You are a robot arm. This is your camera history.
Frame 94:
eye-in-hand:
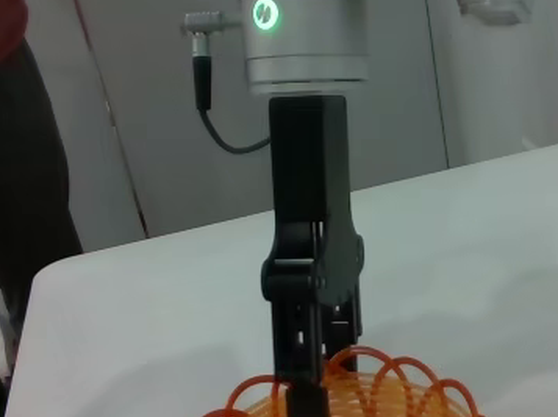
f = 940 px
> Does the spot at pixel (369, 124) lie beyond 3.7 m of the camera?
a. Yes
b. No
b. No
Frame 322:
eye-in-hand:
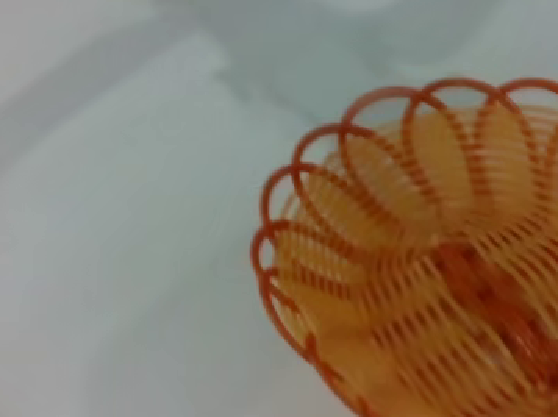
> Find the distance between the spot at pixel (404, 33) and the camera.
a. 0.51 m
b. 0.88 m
a. 0.51 m
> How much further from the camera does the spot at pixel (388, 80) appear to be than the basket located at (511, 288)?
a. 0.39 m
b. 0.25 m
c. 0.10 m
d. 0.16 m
d. 0.16 m
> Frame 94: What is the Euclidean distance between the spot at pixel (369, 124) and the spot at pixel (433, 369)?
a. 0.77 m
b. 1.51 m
b. 1.51 m
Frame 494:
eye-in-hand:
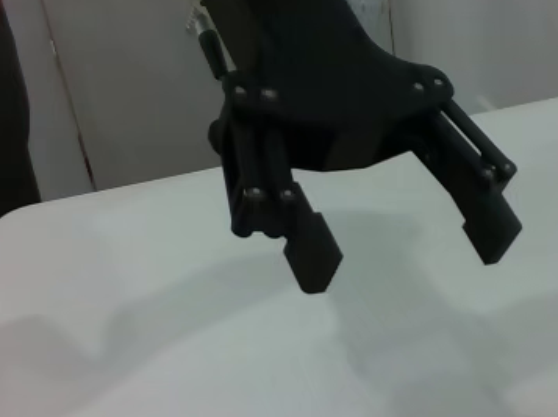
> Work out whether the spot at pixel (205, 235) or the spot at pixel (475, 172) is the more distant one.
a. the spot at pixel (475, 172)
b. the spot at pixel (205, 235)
b. the spot at pixel (205, 235)
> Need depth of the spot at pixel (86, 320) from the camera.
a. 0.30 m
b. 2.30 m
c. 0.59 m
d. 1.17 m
c. 0.59 m
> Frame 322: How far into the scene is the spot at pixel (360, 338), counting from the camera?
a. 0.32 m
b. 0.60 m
a. 0.32 m
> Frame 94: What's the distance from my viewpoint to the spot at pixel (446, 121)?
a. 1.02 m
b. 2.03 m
b. 2.03 m
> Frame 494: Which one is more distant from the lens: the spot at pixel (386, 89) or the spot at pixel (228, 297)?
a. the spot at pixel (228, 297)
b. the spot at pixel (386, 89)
a. the spot at pixel (228, 297)
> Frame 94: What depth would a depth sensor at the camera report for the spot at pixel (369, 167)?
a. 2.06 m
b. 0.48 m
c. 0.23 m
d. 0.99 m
a. 2.06 m
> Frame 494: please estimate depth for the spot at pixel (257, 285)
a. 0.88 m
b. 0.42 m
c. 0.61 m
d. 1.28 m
c. 0.61 m
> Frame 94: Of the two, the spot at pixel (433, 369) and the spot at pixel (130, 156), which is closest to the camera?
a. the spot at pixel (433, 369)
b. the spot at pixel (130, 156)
a. the spot at pixel (433, 369)
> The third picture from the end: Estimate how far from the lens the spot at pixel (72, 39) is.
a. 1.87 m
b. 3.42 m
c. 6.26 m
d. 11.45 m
a. 1.87 m
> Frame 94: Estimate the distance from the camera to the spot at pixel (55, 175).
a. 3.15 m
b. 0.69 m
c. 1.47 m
c. 1.47 m
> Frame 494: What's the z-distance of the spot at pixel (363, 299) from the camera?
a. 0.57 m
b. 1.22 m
a. 0.57 m
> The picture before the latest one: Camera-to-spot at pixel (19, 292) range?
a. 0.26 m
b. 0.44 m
b. 0.44 m
